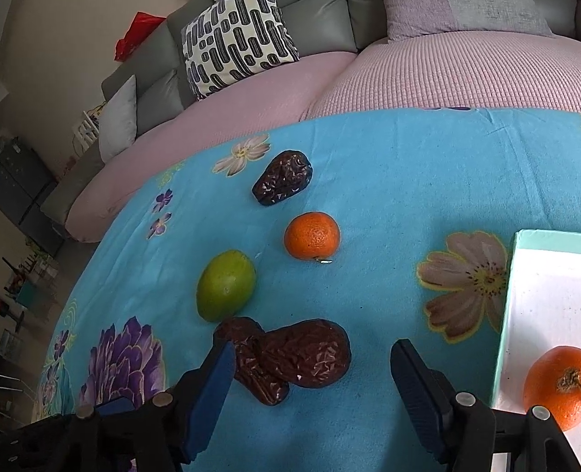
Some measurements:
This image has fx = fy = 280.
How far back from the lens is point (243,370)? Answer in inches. approximately 5.1 in
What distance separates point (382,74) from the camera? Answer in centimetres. approximately 37.8 cm
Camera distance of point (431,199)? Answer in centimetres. approximately 17.6 cm
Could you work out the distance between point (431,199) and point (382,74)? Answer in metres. approximately 0.313 m
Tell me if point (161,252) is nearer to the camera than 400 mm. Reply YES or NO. YES
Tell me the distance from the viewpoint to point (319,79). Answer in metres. approximately 0.564 m
